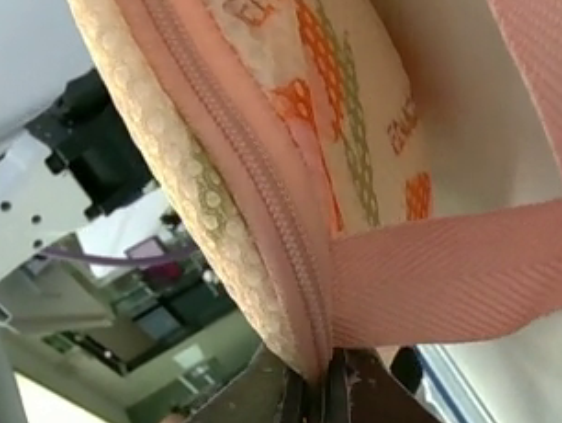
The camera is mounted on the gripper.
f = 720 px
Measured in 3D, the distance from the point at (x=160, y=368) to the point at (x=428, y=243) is 202.7 in.
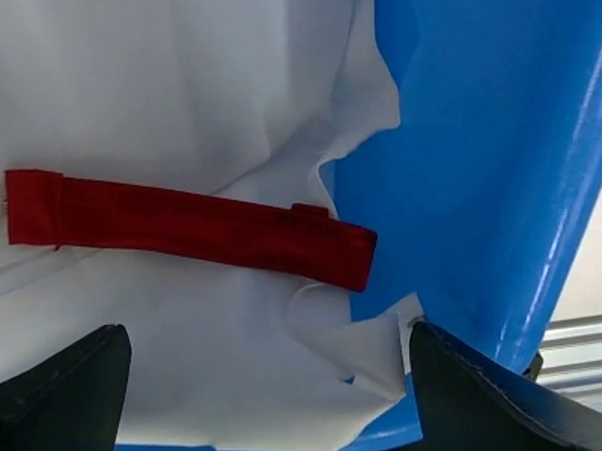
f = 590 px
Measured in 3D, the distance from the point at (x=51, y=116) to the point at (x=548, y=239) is 4.4 in.
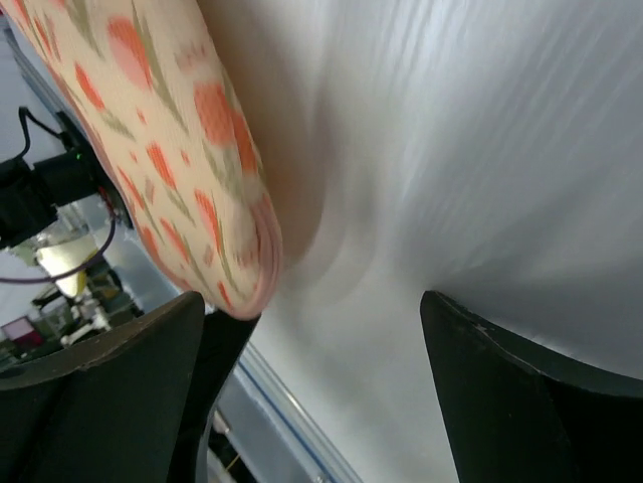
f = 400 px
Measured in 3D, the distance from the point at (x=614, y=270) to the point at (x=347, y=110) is 3.6 in.
